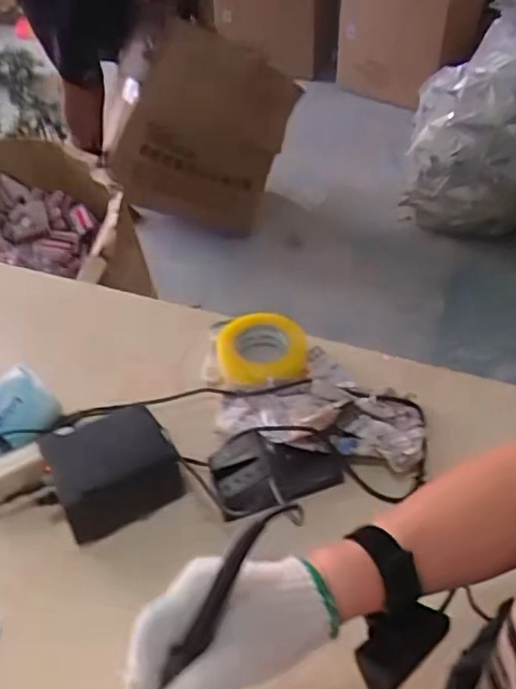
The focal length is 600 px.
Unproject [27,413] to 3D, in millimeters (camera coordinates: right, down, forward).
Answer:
(-316, 95, 823)

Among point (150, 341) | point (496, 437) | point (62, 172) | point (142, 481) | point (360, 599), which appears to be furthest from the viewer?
point (62, 172)

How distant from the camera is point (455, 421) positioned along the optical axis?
839 mm

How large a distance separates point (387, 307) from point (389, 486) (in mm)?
1446

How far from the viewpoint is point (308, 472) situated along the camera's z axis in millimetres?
755

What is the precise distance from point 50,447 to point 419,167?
2.014 m

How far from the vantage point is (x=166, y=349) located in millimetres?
926

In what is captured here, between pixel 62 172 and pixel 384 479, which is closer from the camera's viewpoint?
pixel 384 479

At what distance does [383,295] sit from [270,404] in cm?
140.1

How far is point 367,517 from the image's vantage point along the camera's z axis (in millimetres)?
718

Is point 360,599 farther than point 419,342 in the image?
No

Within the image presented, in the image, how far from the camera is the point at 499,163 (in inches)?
77.50

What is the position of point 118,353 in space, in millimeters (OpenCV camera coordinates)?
(-216, 13, 928)

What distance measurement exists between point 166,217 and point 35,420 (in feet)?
5.312

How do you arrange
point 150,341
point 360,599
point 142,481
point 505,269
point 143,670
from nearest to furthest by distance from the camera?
point 143,670, point 360,599, point 142,481, point 150,341, point 505,269

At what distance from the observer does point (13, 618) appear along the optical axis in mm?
647

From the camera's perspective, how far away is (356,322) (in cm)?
212.3

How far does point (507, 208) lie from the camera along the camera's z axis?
217.3cm

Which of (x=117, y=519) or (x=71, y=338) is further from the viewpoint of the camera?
(x=71, y=338)

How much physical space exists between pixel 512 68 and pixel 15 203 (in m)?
1.646

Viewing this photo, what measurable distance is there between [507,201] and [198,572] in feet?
7.002

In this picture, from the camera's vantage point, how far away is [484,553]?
418 mm

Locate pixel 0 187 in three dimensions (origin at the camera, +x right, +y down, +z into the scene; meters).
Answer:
(-0.754, -0.460, 1.763)
